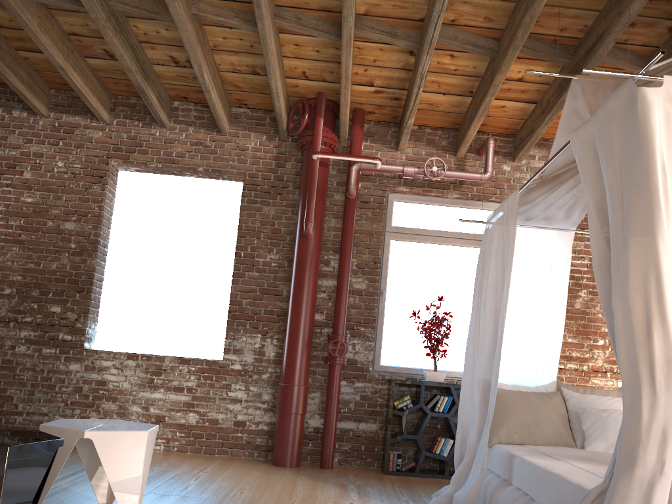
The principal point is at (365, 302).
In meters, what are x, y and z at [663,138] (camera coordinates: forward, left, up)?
(2.16, -1.11, 0.61)

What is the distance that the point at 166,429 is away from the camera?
5.36m

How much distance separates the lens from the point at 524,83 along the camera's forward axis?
4.92 metres

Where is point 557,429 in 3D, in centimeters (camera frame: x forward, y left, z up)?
(390, -130, -86)

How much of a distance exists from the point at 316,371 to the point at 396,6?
3.15 m

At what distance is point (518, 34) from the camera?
386 cm

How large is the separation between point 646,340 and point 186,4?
371 cm

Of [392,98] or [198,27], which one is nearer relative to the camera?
[198,27]

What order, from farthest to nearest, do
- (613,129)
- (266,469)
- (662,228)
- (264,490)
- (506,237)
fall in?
(266,469) > (264,490) > (506,237) > (613,129) > (662,228)

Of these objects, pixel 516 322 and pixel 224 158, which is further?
pixel 224 158

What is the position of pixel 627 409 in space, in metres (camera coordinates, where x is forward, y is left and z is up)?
(2.15, -0.98, -0.40)

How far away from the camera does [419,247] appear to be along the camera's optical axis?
5.77 metres

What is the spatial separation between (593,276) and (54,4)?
514 centimetres

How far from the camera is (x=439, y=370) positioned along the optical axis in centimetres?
562

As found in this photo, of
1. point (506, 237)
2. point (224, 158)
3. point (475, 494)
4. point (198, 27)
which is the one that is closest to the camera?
point (475, 494)

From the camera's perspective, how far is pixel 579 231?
440cm

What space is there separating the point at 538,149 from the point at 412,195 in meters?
1.36

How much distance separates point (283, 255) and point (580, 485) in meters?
3.75

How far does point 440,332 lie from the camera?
530 centimetres

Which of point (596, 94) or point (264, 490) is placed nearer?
point (596, 94)

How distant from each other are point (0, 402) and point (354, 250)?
3546 millimetres

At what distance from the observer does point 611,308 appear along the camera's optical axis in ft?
7.85

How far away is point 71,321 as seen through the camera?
17.8 feet
